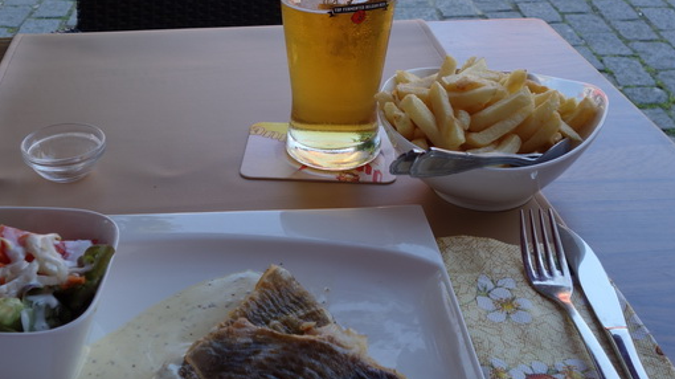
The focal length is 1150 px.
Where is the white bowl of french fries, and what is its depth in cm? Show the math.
Location: (491, 126)
Opposite edges: (380, 115), (597, 134)
Span in the image = √((597 − 380)² + (134 − 115)²) = 218 px
Real span ≈ 13.2 cm
Distance from the camera = focal length × real span ÷ span in the image = 1150 × 13.2 ÷ 218 = 69.6 cm
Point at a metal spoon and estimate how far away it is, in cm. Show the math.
Location: (469, 161)
Opposite edges: (391, 167), (572, 146)
Span in the image = √((572 − 391)² + (167 − 146)²) = 182 px
Real span ≈ 10.5 cm
Distance from the camera = focal length × real span ÷ span in the image = 1150 × 10.5 ÷ 182 = 66.3 cm
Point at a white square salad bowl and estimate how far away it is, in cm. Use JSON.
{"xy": [8, 347], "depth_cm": 54.7}
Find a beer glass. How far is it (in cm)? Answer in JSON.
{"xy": [338, 24], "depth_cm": 71.1}
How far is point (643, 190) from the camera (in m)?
0.741
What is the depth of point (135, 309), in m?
0.637
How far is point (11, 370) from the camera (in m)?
0.559
